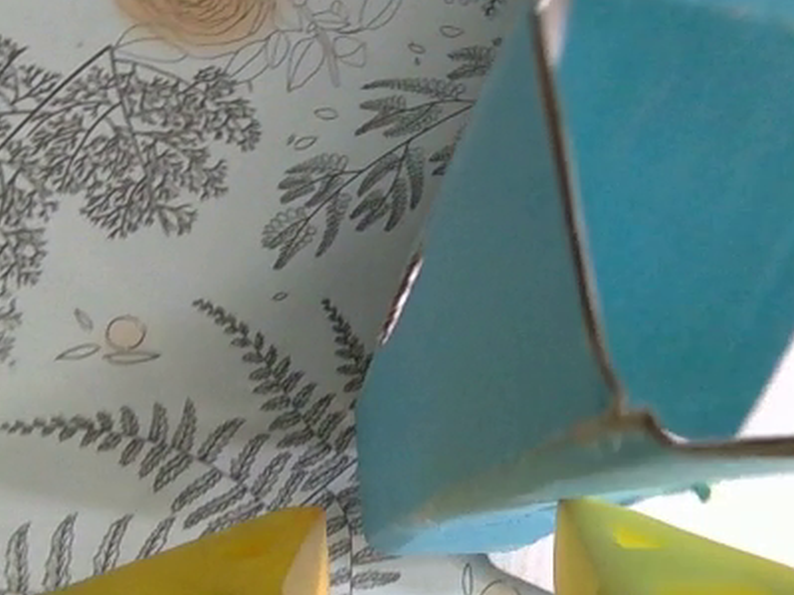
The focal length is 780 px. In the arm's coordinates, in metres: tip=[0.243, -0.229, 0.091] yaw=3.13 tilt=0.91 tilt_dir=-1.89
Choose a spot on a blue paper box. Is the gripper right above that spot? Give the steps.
Blue paper box: at (697, 106)
Going straight down, the gripper lands at: (443, 541)
Error right in the picture ≈ -0.003 m
Error up in the picture ≈ 0.026 m
Picture right, in the arm's axes = (cos(yaw), sin(yaw)) = (cos(3.13), sin(3.13)) = (-1.000, 0.012)
Picture up, in the arm's axes = (-sin(yaw), cos(yaw)) = (-0.012, -1.000)
Move = error right · picture right + error up · picture up = -0.003 · (-1.000, 0.012) + 0.026 · (-0.012, -1.000) = (0.003, -0.026) m
Target = tip + move = (0.243, -0.229) + (0.003, -0.026) = (0.246, -0.255) m
Distance to move = √(0.003² + (-0.026)²) = 0.026 m
Lined up (within 0.02 m)? 0.026 ≥ 0.02, so no
